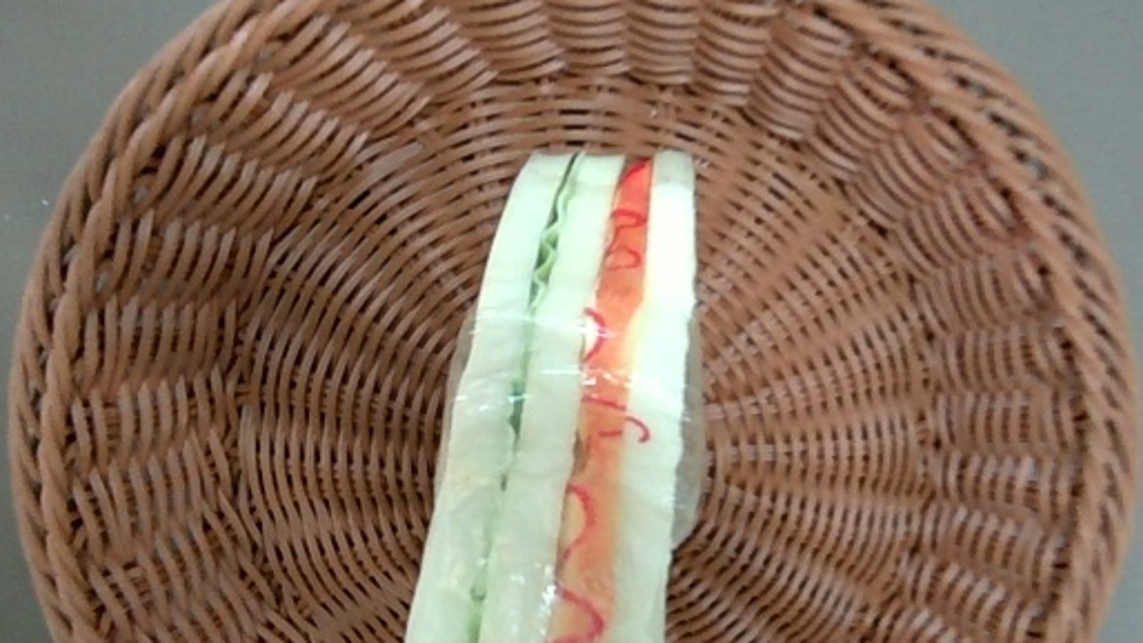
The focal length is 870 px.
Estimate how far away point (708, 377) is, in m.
0.257
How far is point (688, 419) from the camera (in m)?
0.191
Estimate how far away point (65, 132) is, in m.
0.254
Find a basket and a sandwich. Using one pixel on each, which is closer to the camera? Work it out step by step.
Basket: at (205, 334), depth ≈ 24.7 cm
Sandwich: at (561, 501), depth ≈ 17.1 cm
Compare the depths: 17.1 < 24.7
Closer: sandwich
